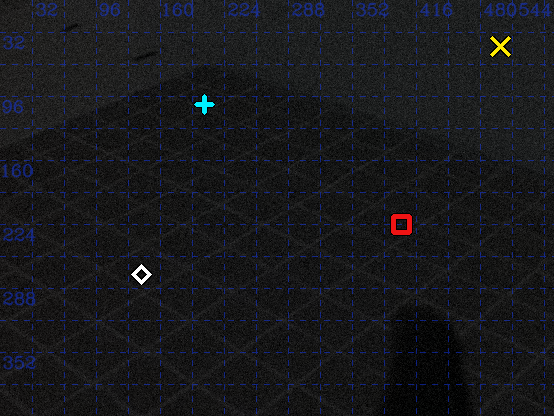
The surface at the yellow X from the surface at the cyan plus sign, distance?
Close to 304 millimetres.
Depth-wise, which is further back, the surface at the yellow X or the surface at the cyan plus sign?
The surface at the cyan plus sign is the farther one.
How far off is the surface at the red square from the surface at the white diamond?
197 millimetres or so.
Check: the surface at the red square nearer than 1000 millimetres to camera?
Yes.
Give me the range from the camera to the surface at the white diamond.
Approximately 675 millimetres.
